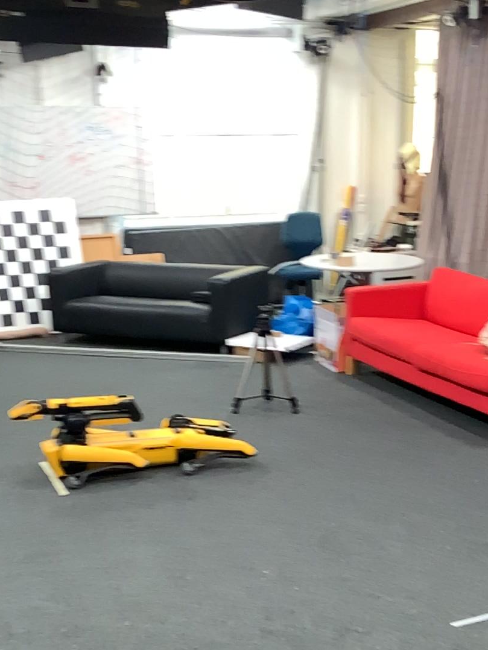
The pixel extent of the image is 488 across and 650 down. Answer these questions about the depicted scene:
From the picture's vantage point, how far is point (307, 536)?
4073 millimetres

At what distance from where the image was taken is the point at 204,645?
125 inches

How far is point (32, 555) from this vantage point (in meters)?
3.92

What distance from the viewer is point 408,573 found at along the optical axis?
3708 mm

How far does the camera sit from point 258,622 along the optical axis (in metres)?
3.32

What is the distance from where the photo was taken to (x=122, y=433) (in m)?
4.94

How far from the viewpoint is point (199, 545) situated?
3995mm
